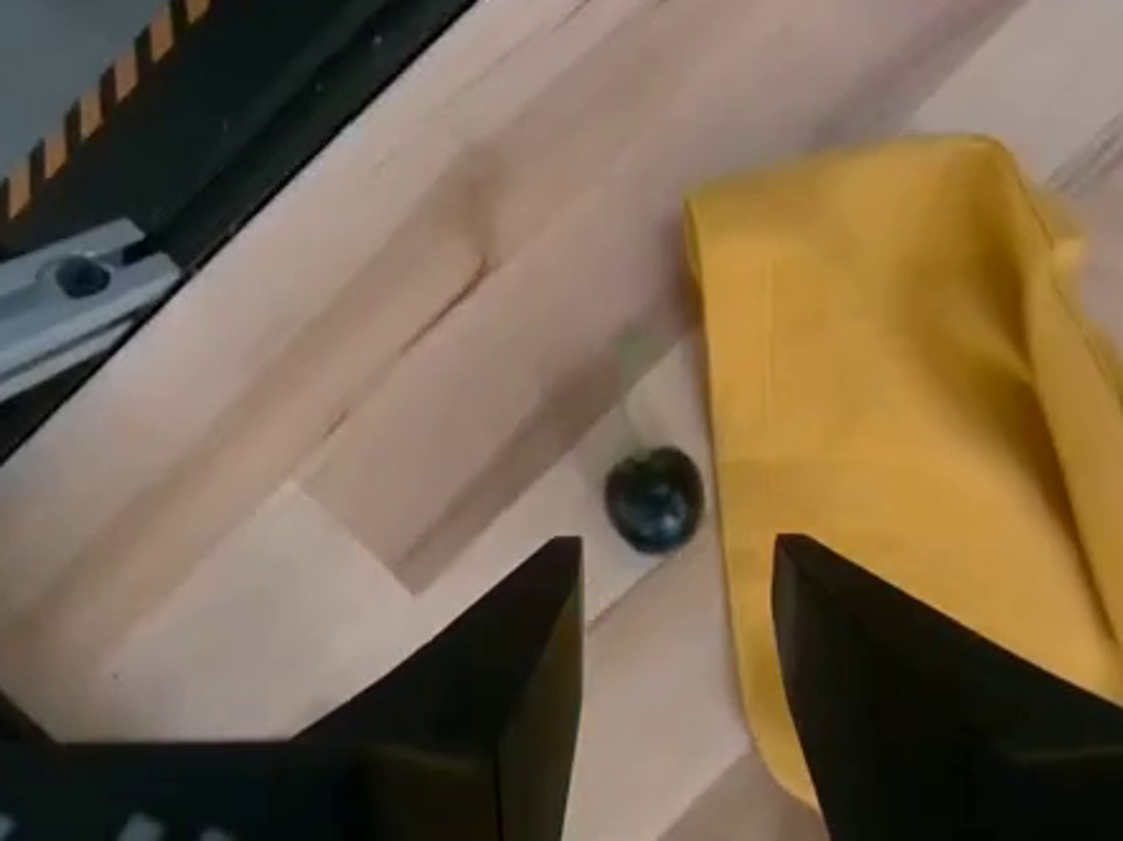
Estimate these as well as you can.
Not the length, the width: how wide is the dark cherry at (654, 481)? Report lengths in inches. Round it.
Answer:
about 1 in
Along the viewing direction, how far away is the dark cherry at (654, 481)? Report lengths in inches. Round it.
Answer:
about 8 in
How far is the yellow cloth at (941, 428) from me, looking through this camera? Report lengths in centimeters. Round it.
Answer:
about 19 cm
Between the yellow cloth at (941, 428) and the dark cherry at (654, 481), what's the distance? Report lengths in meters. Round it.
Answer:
about 0.07 m
